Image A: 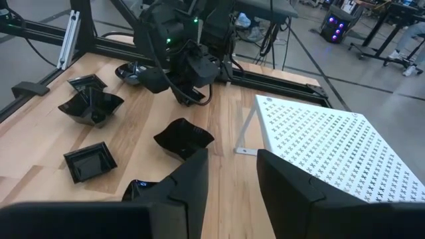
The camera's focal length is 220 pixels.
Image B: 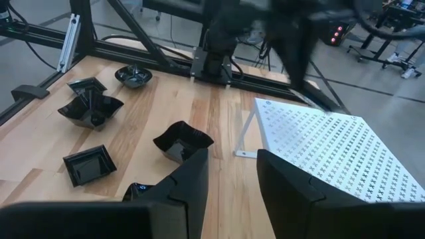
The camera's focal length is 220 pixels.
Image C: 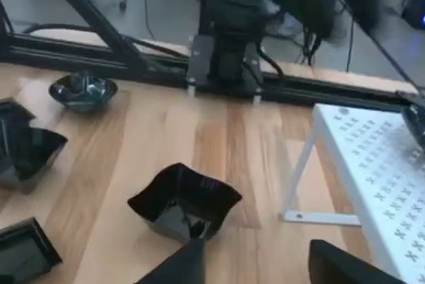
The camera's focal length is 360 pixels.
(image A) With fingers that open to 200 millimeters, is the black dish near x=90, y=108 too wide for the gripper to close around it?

no

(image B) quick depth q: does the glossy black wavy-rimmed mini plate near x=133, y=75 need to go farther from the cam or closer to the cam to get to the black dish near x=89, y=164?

closer

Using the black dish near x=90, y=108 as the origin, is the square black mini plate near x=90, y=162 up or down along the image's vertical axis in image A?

down

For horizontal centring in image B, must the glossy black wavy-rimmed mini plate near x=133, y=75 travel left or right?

right

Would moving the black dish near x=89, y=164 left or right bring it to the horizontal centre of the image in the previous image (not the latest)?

right

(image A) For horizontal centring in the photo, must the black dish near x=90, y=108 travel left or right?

right

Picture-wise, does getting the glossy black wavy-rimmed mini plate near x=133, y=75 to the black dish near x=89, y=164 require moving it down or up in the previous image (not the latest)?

down

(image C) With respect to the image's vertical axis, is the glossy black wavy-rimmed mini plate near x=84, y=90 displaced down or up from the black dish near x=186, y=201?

up

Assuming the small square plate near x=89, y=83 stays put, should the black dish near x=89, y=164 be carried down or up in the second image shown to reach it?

up

